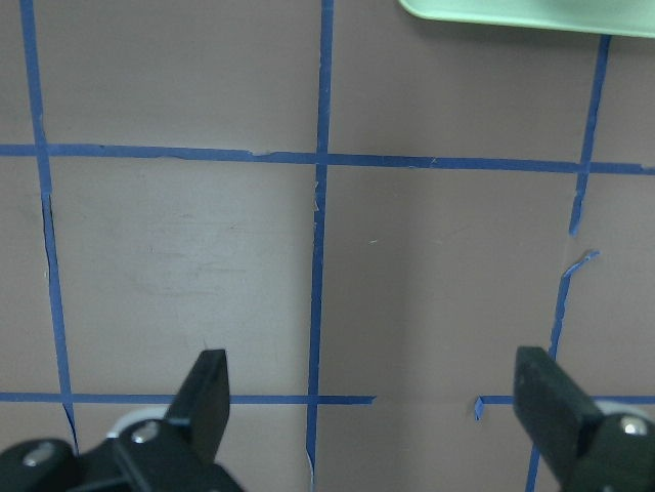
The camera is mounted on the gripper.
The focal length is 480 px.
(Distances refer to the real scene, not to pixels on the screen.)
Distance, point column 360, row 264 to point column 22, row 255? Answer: Best guess: 303 millimeters.
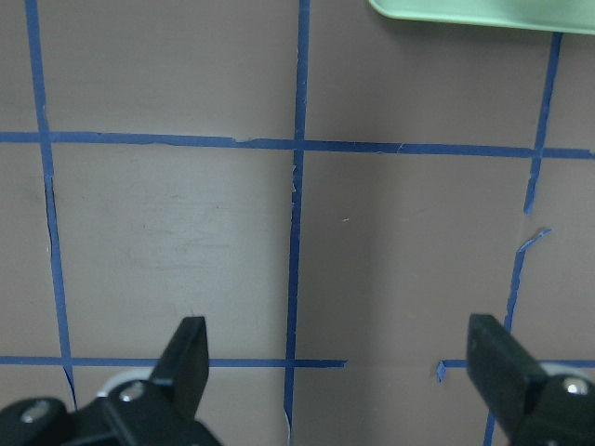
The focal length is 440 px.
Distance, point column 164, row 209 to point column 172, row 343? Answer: Best guess: 321 millimeters.
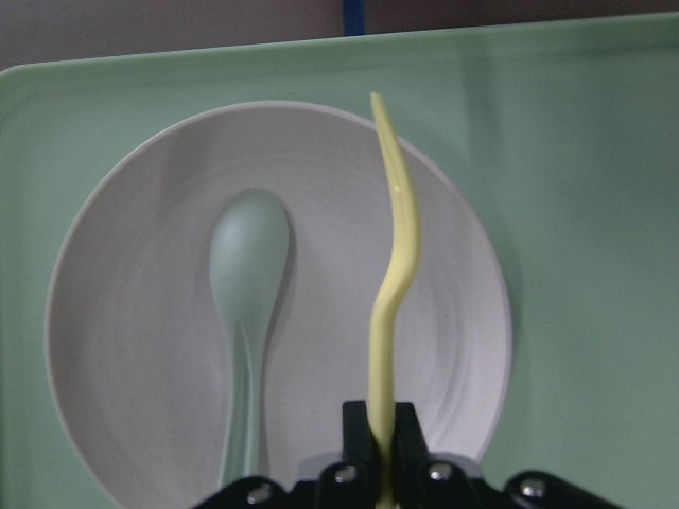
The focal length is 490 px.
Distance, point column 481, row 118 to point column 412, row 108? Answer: Best guess: 30 millimeters.
